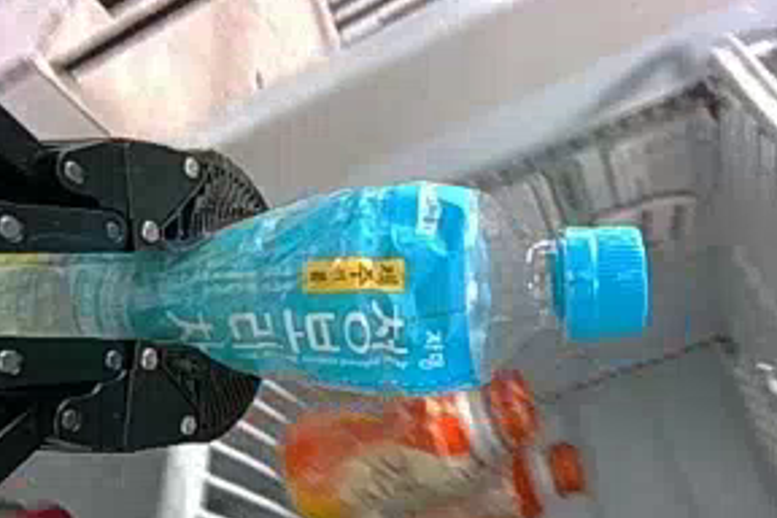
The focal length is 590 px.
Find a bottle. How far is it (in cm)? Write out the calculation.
Position in the image: (387, 462)
Opposite edges: (288, 478), (535, 423)
Size in pixels = sqrt((535 - 288)^2 + (478 - 423)^2) = 253 px
Physical size: about 12.7 cm
Distance = focal length * physical size / size in pixels = 590 * 12.7 / 253 = 29.6 cm
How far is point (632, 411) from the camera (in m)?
0.53
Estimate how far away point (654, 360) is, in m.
0.53
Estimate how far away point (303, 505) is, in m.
0.29
